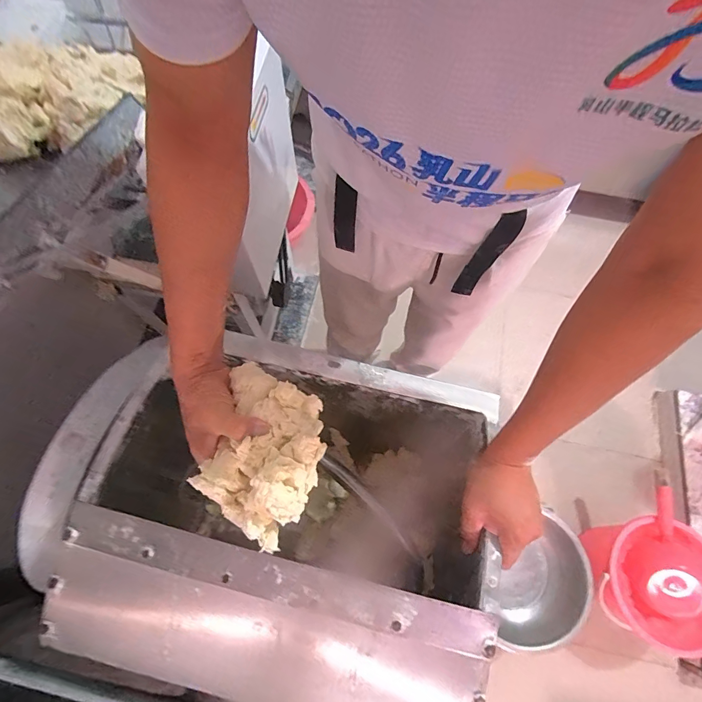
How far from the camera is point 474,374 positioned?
147.3 cm

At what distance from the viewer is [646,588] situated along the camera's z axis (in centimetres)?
101.2

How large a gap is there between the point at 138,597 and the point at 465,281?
578mm

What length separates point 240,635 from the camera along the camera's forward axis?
42.6 centimetres

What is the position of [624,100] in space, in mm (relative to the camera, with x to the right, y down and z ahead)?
(153, -141, 212)

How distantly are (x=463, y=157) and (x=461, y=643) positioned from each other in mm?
477

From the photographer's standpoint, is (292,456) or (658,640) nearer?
(292,456)

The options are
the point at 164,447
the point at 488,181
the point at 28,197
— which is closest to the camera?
the point at 488,181

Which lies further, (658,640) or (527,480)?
(658,640)

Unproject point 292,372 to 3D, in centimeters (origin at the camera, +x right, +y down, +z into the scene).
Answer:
(-9.0, 3.4, 58.5)

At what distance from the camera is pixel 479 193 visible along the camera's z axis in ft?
0.977

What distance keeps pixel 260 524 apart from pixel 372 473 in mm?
475

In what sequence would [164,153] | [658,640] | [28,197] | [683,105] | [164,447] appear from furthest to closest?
[658,640] > [164,447] > [28,197] > [164,153] > [683,105]

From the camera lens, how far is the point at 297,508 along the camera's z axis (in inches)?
14.11

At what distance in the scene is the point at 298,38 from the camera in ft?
0.753

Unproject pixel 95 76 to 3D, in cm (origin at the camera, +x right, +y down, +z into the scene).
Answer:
(-39.8, -42.8, 58.9)

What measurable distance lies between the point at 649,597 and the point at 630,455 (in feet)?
1.681

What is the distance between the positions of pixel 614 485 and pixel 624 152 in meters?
1.465

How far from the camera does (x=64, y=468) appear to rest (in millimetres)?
536

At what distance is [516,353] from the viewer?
1.495 m

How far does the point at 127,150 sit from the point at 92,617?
61.1 cm

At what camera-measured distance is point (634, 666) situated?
1.166m

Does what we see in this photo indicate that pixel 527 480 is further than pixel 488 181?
Yes
